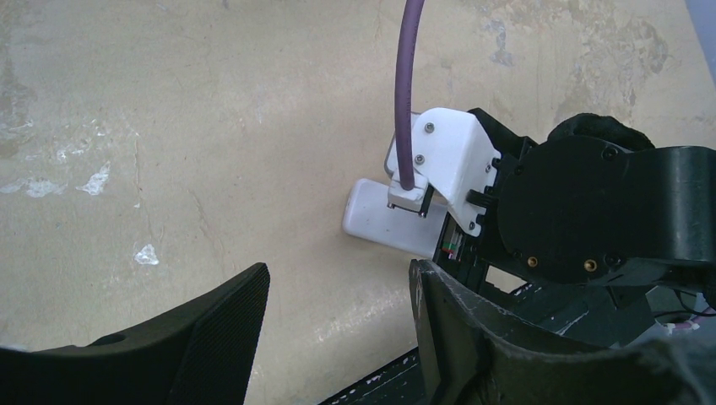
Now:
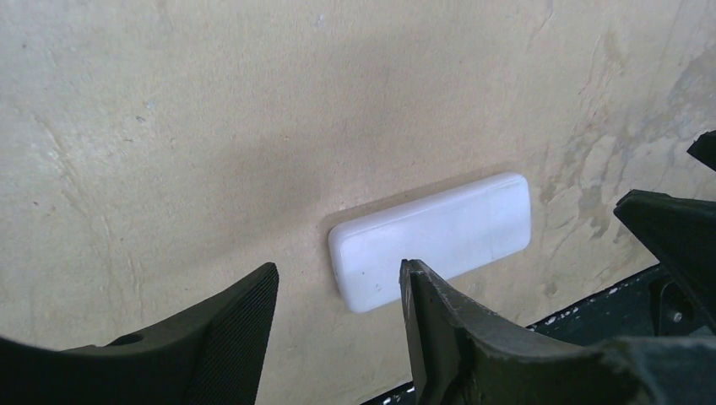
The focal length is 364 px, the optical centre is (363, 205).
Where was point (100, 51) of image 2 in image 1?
[217, 155]
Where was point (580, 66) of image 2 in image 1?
hidden
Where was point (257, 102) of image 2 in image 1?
[294, 168]
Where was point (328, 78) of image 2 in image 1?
[330, 151]
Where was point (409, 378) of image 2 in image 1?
[419, 342]
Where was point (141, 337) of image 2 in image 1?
on the gripper
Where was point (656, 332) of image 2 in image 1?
[612, 298]
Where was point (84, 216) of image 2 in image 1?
[210, 240]
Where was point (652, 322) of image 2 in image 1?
[608, 290]
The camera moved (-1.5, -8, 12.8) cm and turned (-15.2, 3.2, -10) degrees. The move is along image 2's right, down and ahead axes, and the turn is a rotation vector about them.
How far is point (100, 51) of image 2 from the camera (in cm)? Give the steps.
In image 1: (217, 155)
Lens distortion: small
Corrected for the turn = (217, 155) rotated by (15.2, -3.2, 10) degrees = (200, 18)
Shift in x = 200 - 100 = 100 px
Pixels from centre = 200 - 363 = -163 px
Depth = (focal length * move right - pixels from centre * move ahead) / shift = (364 * (-1.5) - (-163) * 12.8) / 100 = (-546 - (-2086.4)) / 100 = 1540.4 / 100 = 15.4 cm
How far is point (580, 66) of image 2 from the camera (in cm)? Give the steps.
In image 1: hidden, so can't triangulate
Estimated depth ≈ 24.6 cm
